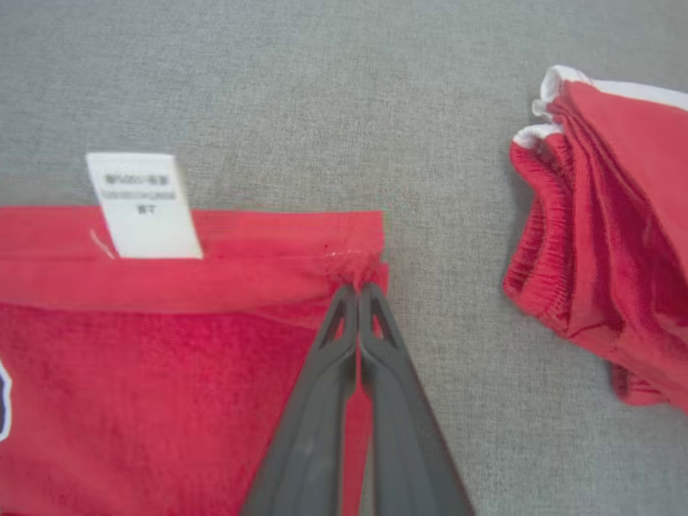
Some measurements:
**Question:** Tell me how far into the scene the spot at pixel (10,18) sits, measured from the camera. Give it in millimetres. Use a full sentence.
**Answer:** The z-distance from the camera to the spot at pixel (10,18) is 228 millimetres.

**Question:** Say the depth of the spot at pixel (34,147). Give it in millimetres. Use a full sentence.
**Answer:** Relative to the camera, the spot at pixel (34,147) sits at a depth of 187 millimetres.

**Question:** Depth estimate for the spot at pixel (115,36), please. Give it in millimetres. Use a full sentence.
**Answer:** The estimated depth of the spot at pixel (115,36) from the camera is 218 millimetres.

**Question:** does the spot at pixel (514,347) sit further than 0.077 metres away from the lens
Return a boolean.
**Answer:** True

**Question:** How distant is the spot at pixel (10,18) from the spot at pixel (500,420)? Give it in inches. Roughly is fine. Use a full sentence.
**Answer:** A string stretched from the spot at pixel (500,420) to the spot at pixel (10,18) would measure 14 inches.

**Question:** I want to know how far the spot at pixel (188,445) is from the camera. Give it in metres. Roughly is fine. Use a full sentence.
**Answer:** The distance between the lens and the spot at pixel (188,445) is 0.14 metres.

